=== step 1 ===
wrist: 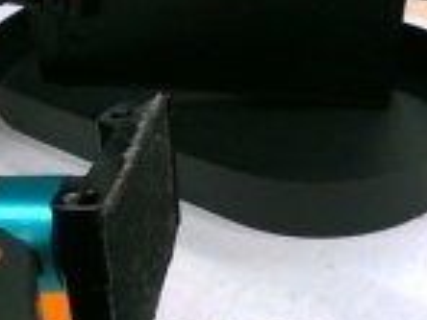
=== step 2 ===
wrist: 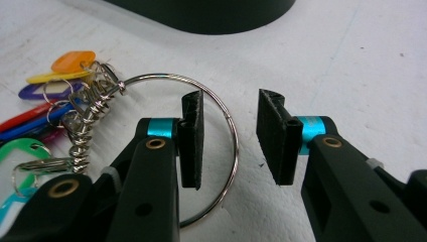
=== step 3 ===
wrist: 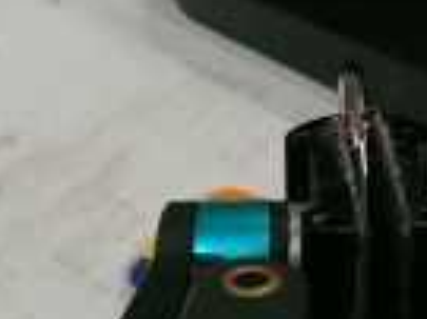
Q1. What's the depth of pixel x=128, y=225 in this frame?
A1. Around 245 millimetres.

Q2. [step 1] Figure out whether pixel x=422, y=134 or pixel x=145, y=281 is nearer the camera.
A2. Pixel x=145, y=281.

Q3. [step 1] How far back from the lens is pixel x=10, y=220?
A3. Around 85 millimetres.

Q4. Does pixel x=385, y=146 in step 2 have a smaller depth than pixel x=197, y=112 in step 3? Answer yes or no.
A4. Yes.

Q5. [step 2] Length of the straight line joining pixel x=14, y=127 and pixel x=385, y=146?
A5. Around 210 millimetres.

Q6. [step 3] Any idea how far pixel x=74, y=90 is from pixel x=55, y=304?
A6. Around 118 millimetres.

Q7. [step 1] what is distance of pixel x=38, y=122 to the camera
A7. Around 334 millimetres.

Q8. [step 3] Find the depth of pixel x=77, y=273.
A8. Around 234 millimetres.

